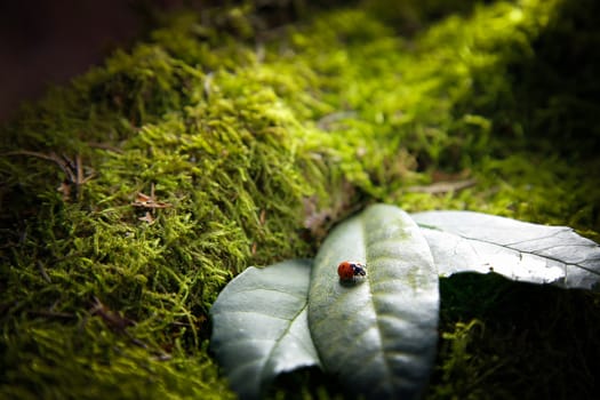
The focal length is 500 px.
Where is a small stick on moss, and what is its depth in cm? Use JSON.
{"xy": [442, 186], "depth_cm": 15.2}
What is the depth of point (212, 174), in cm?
12.7
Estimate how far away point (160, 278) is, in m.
0.11
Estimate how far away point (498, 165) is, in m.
0.15
